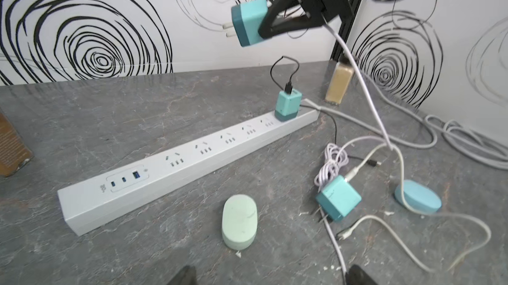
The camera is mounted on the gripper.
(1) So, the white power strip or the blue oval bluetooth headset case @ [418, 196], which would you say is closer to the gripper's fingertips?
Solution: the white power strip
(2) Is the blue oval bluetooth headset case @ [418, 196] to the left or right of the teal charger in the image?
Solution: right
(3) Taking the teal charger as the starting point, is the white power strip up or down in the frame?
Solution: down
